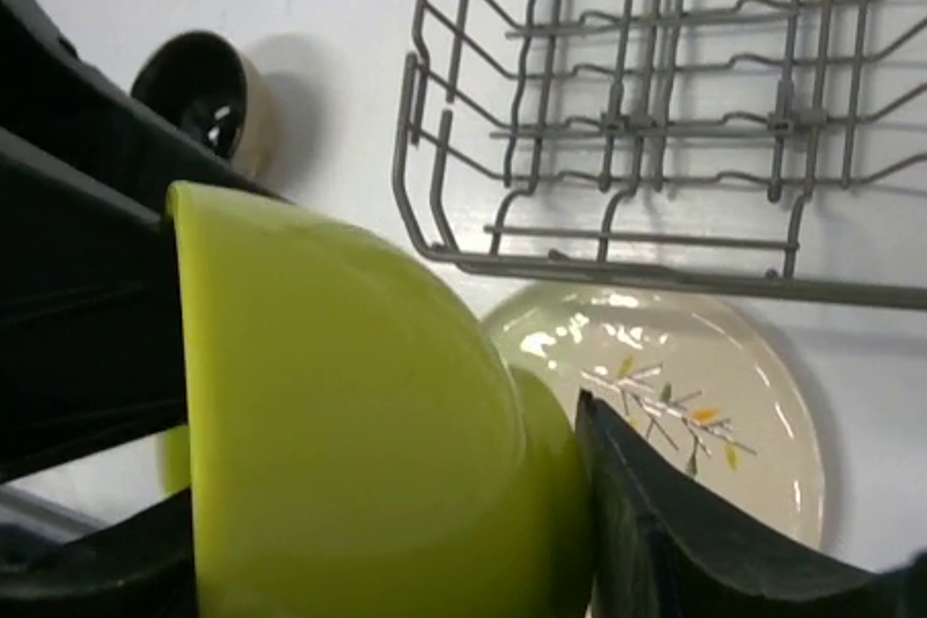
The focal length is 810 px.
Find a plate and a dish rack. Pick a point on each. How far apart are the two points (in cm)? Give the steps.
Plate: at (678, 361), depth ≈ 38.9 cm
Dish rack: at (848, 89), depth ≈ 37.0 cm
Offset in the image plane ≈ 14.7 cm
Depth offset = 38.9 - 37.0 = 1.9 cm
Total distance = sqrt(offset in the image plane^2 + depth offset^2) = sqrt(14.7^2 + 1.9^2) = 14.8 cm
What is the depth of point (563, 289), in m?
0.423
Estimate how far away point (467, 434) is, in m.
0.093
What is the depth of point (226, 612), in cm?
7.5
